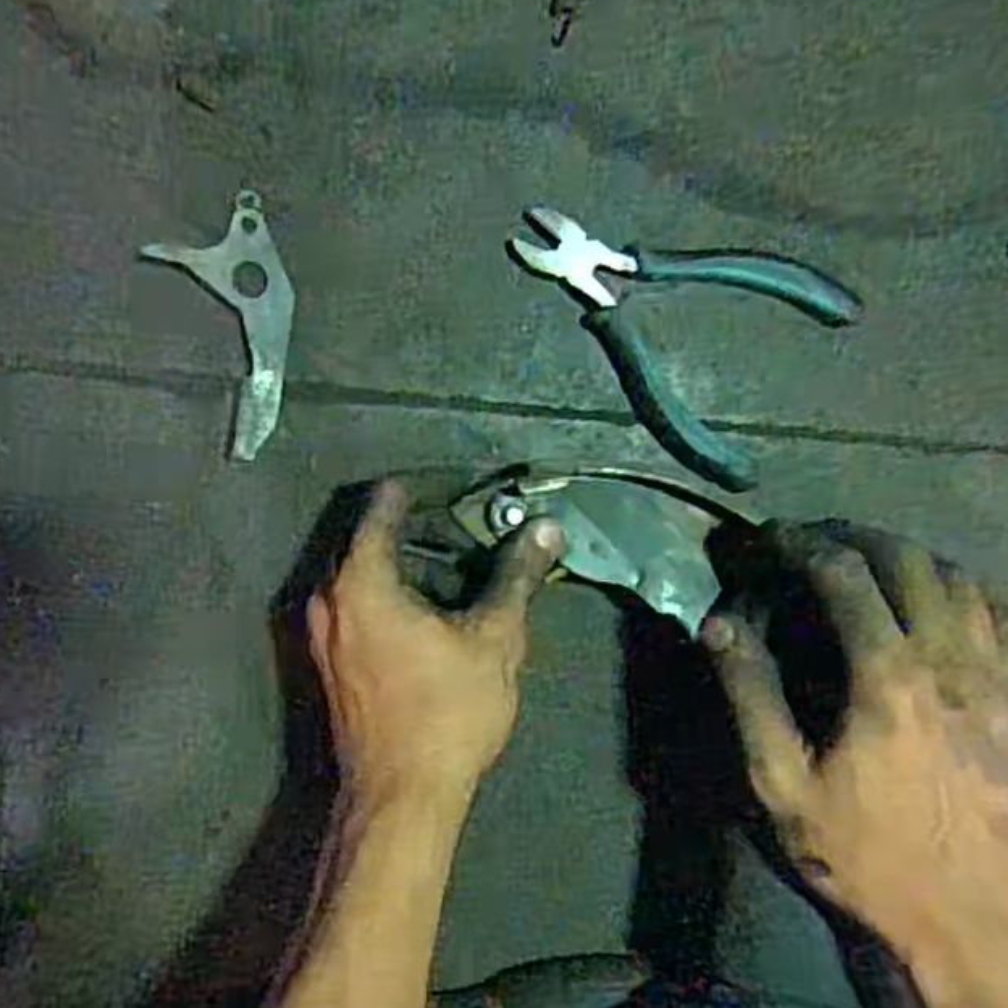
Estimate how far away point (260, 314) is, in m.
0.450
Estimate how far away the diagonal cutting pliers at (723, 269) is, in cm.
45.1
